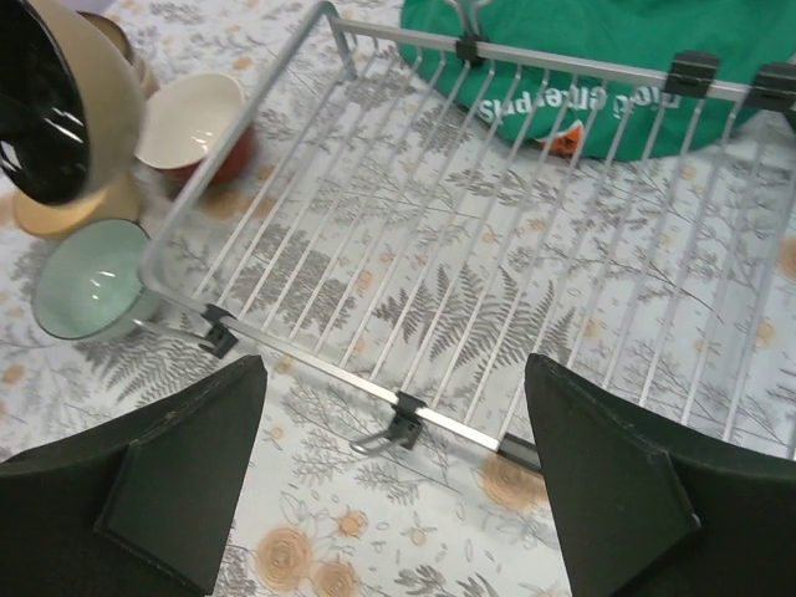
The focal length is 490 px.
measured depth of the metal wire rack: 16.7 in
